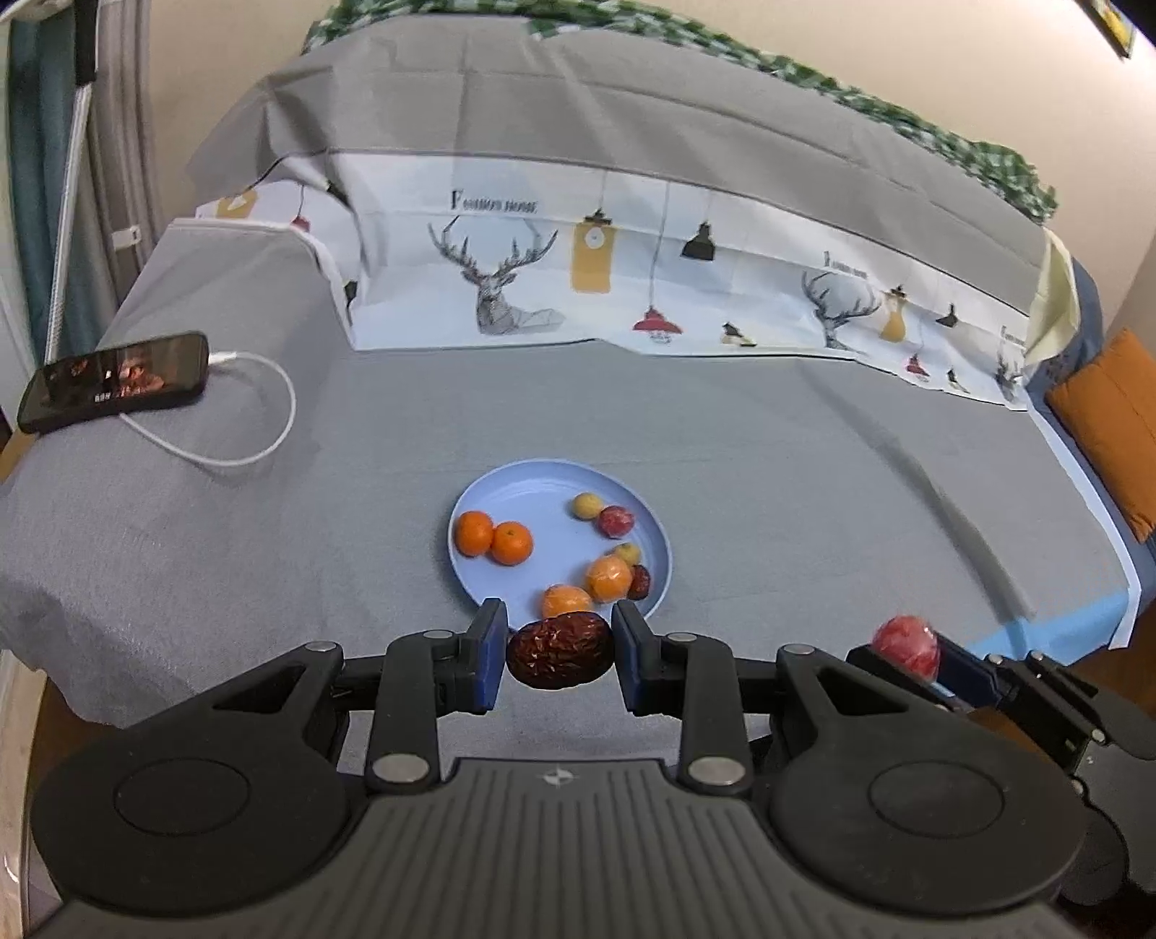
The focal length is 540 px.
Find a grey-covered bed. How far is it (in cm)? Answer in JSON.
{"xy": [795, 470], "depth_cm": 62.6}
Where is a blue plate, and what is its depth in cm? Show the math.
Location: (521, 485)
Endpoints: (447, 549), (664, 531)
Span in the image = sqrt((664 - 447)^2 + (549 - 531)^2) = 218 px
True span: about 19.8 cm
Depth = focal length * true span / span in the image = 540 * 19.8 / 218 = 49.0 cm
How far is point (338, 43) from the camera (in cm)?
51.1
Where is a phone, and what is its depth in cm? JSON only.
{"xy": [113, 380], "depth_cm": 27.7}
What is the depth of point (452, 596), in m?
0.42
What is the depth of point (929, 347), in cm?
91.4
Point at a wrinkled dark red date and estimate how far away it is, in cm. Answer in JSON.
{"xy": [561, 648], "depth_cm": 13.2}
